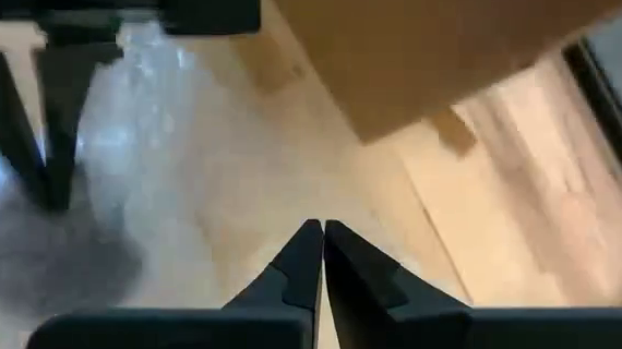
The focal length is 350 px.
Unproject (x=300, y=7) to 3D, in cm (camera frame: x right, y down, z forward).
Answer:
(-0.9, -13.6, 28.8)

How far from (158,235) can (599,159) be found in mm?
443

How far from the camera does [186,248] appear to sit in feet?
0.84

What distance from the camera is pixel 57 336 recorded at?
33 mm

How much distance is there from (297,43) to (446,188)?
0.19m

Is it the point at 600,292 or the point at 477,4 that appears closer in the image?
the point at 477,4

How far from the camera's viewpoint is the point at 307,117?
301 mm

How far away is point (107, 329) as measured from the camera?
3.3cm

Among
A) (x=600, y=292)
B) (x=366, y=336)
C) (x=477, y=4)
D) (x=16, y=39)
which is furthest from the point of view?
(x=600, y=292)

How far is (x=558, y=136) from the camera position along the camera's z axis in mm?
375

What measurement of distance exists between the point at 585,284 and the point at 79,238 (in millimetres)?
447

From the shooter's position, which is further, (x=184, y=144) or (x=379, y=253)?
(x=184, y=144)

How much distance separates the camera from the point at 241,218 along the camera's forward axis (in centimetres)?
27.0

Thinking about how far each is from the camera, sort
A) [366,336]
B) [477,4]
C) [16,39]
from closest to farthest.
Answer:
1. [366,336]
2. [477,4]
3. [16,39]

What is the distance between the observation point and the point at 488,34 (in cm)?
18.4

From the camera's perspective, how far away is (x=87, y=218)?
0.24 m

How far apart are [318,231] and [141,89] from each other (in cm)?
23.1

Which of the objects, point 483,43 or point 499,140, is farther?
point 499,140

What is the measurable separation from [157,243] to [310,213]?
0.12m

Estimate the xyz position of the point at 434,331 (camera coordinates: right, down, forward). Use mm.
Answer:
(14, 18, 40)

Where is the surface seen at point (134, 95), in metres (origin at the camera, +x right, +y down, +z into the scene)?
(-0.134, -0.060, 0.264)

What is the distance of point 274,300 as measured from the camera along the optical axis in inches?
2.37

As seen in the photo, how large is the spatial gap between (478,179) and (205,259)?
0.26m
